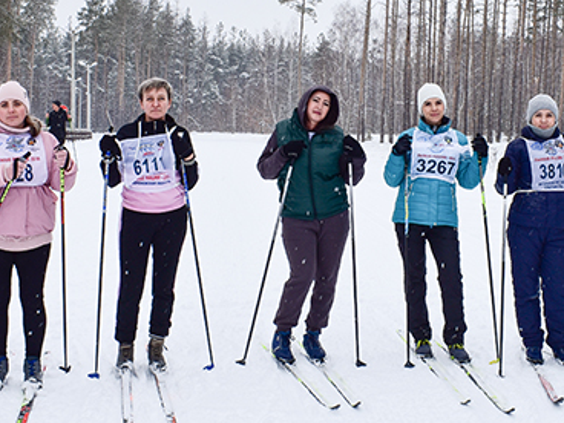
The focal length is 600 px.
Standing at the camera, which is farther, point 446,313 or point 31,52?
point 31,52

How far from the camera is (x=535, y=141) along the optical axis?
4216 mm

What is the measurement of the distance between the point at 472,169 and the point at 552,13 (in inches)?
1110

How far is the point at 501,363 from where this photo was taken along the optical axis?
160 inches

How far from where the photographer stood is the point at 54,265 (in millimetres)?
6690

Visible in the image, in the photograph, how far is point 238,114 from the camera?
63744 mm

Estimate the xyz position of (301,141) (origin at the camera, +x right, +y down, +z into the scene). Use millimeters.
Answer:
(132, -478, 4076)

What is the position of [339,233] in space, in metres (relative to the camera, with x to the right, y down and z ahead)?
(0.40, 0.15, 4.17)

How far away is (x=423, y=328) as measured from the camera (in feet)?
14.2

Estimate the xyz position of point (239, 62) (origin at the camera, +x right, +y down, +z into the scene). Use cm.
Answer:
(-455, -1621, 6444)

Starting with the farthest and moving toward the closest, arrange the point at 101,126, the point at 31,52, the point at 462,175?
the point at 101,126 > the point at 31,52 > the point at 462,175

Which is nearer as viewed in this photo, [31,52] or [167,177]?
[167,177]

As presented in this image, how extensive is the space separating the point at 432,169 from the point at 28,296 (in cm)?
277

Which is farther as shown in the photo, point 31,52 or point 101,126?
point 101,126

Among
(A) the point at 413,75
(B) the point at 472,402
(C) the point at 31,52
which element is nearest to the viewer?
(B) the point at 472,402

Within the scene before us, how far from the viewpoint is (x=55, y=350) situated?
4345 millimetres

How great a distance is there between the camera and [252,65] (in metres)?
63.7

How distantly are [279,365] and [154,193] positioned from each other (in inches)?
57.1

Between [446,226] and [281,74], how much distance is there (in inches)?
2230

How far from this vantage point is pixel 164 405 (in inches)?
137

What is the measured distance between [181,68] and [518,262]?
184 ft

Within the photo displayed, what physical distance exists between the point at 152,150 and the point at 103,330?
65.9 inches

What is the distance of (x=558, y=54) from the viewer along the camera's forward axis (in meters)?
33.4
